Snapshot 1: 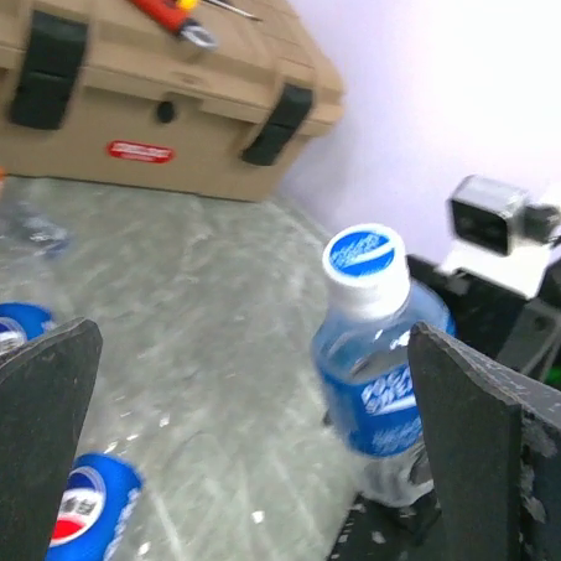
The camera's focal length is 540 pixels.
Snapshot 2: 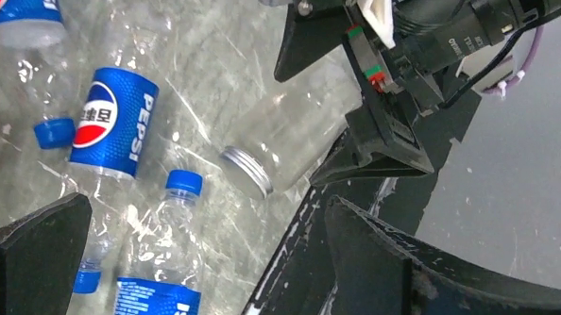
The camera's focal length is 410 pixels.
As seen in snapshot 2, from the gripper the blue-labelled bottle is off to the left.
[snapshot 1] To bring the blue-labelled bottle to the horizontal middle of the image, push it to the left.
